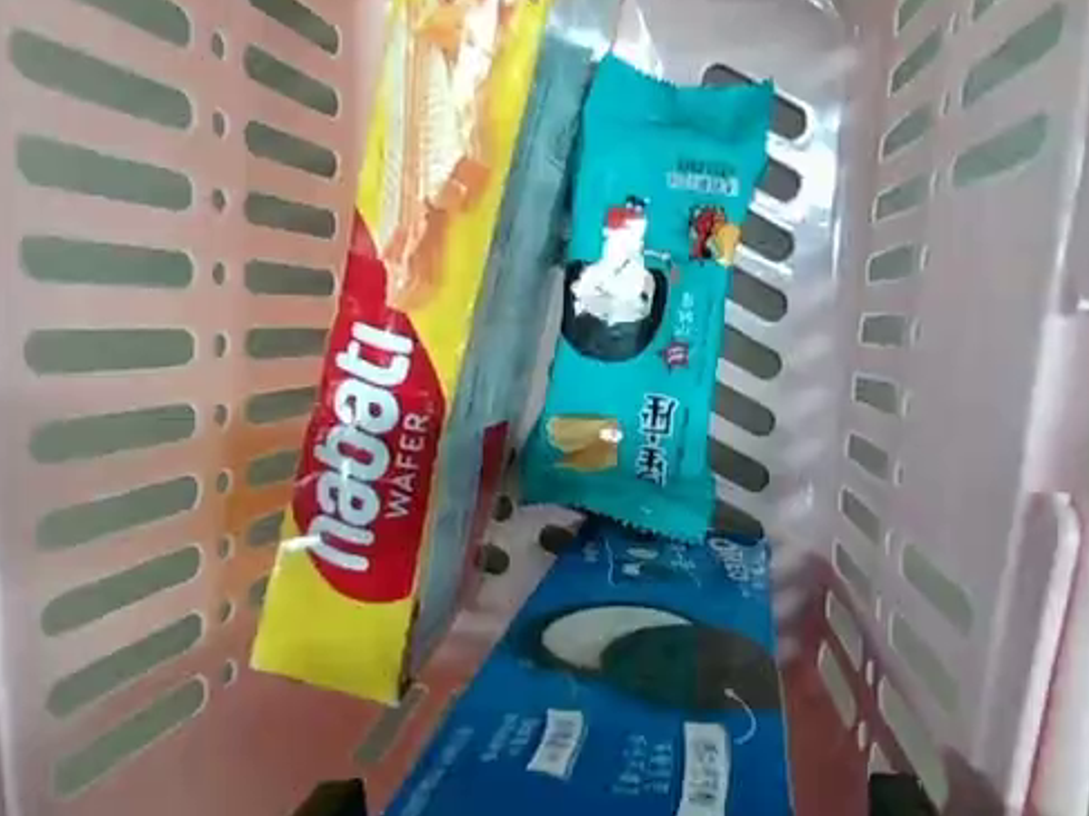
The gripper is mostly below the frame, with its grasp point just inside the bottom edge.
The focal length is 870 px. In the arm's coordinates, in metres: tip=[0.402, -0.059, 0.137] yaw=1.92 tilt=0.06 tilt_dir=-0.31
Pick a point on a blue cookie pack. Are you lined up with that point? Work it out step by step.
Blue cookie pack: at (593, 790)
Where the gripper would land: (626, 783)
Error right in the picture ≈ -0.002 m
Error up in the picture ≈ 0.013 m
Picture right, in the arm's axes = (cos(yaw), sin(yaw)) = (cos(1.92), sin(1.92)) = (-0.342, 0.940)
Picture up, in the arm's axes = (-sin(yaw), cos(yaw)) = (-0.940, -0.342)
Move = error right × picture right + error up × picture up = -0.002 × (-0.342, 0.940) + 0.013 × (-0.940, -0.342) = (-0.012, -0.006) m
Goal = tip + move = (0.402, -0.059) + (-0.012, -0.006) = (0.390, -0.065) m
Distance to move = √((-0.012)² + (-0.006)²) = 0.013 m
Lined up (within 0.02 m)? 0.013 < 0.02, so yes
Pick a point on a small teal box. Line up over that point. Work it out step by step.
Small teal box: at (642, 296)
Where the gripper would land: (626, 783)
Error right in the picture ≈ -0.002 m
Error up in the picture ≈ 0.090 m
Picture right, in the arm's axes = (cos(yaw), sin(yaw)) = (cos(1.92), sin(1.92)) = (-0.342, 0.940)
Picture up, in the arm's axes = (-sin(yaw), cos(yaw)) = (-0.940, -0.342)
Move = error right × picture right + error up × picture up = -0.002 × (-0.342, 0.940) + 0.090 × (-0.940, -0.342) = (-0.084, -0.033) m
Goal = tip + move = (0.402, -0.059) + (-0.084, -0.033) = (0.318, -0.092) m
Distance to move = √((-0.084)² + (-0.033)²) = 0.090 m
Lined up before the move (within 0.02 m)? 0.090 ≥ 0.02, so no
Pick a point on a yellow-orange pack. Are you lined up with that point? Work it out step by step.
Yellow-orange pack: at (412, 365)
Where the gripper would land: (626, 783)
Error right in the picture ≈ -0.046 m
Error up in the picture ≈ 0.074 m
Picture right, in the arm's axes = (cos(yaw), sin(yaw)) = (cos(1.92), sin(1.92)) = (-0.342, 0.940)
Picture up, in the arm's axes = (-sin(yaw), cos(yaw)) = (-0.940, -0.342)
Move = error right × picture right + error up × picture up = -0.046 × (-0.342, 0.940) + 0.074 × (-0.940, -0.342) = (-0.054, -0.069) m
Goal = tip + move = (0.402, -0.059) + (-0.054, -0.069) = (0.348, -0.128) m
Distance to move = √((-0.054)² + (-0.069)²) = 0.088 m
Lined up (within 0.02 m)? 0.088 ≥ 0.02, so no
